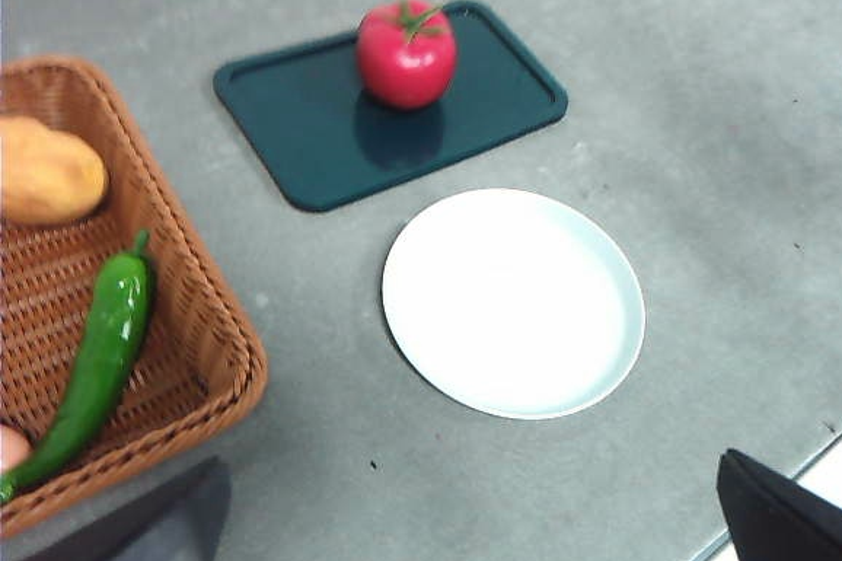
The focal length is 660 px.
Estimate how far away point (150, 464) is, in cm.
32.7
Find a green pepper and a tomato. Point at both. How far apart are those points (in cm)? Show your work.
Green pepper: pixel (95, 362), depth ≈ 36.6 cm
Tomato: pixel (407, 51), depth ≈ 49.8 cm
Offset across the image ≈ 27.3 cm
Depth offset = 49.8 − 36.6 = 13.2 cm
Distance = √(offset across the image² + depth offset²) = √(27.3² + 13.2²) = 30.3 cm
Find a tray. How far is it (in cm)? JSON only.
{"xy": [306, 115], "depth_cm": 52.7}
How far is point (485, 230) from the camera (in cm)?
50.1
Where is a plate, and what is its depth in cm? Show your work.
Pixel: (514, 302)
Opposite edges: (389, 249), (637, 359)
Span in the image = √((637 − 389)² + (359 − 249)²) = 271 px
Real span ≈ 18.9 cm
Depth = focal length × real span ÷ span in the image = 660 × 18.9 ÷ 271 = 46.0 cm
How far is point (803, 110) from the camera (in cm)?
64.9
